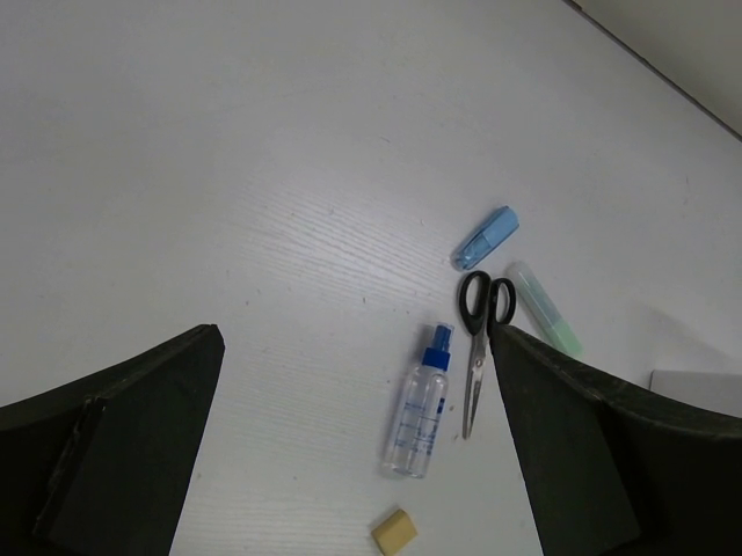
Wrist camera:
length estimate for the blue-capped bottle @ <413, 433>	129 mm
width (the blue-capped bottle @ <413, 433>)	37 mm
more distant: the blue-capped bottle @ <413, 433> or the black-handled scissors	The black-handled scissors
